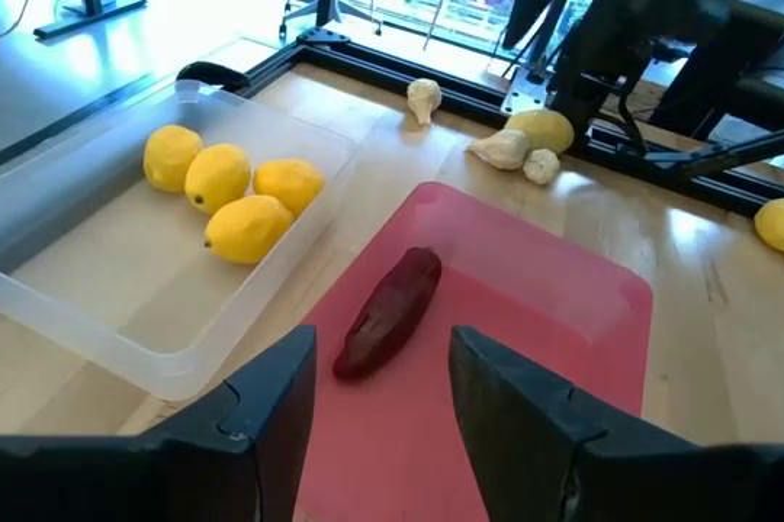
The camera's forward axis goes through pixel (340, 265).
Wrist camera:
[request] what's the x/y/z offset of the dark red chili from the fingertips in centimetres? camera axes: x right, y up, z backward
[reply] 2.5, -1.3, -21.5
